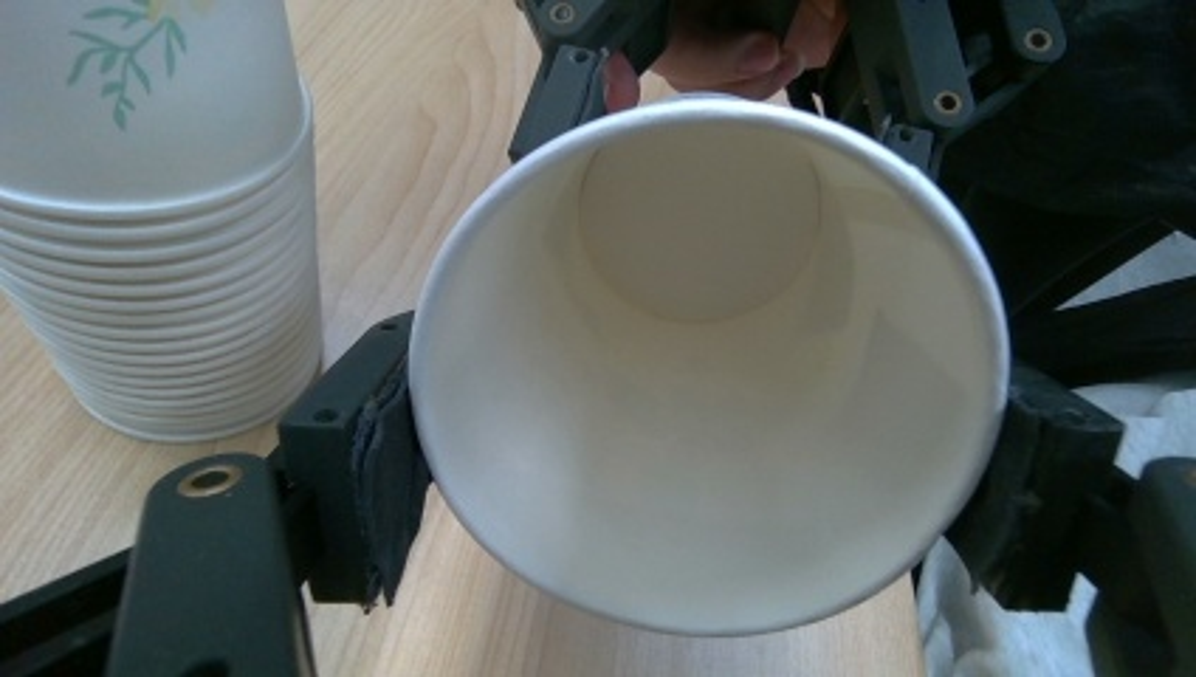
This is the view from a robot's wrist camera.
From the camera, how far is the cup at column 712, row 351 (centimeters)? 13.6 cm
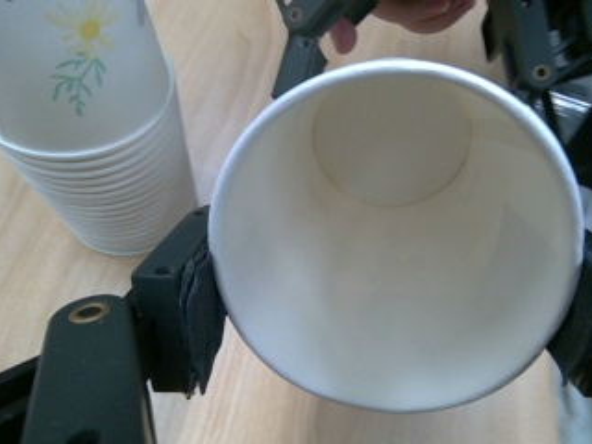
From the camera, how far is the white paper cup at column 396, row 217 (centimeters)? 14.8 cm
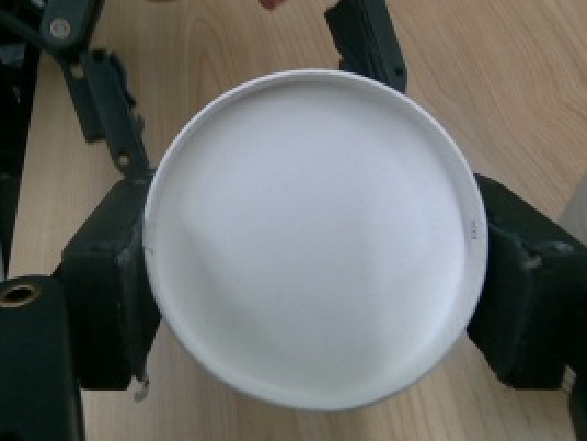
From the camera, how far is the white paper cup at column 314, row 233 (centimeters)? 7.8 cm
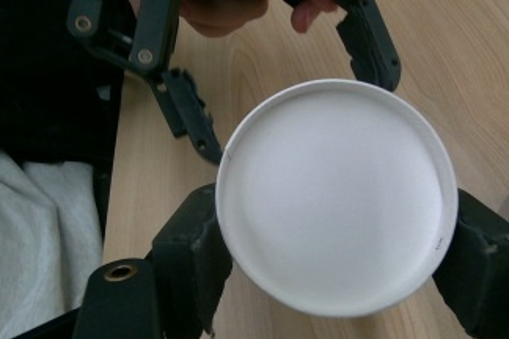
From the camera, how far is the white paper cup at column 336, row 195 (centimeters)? 7.9 cm
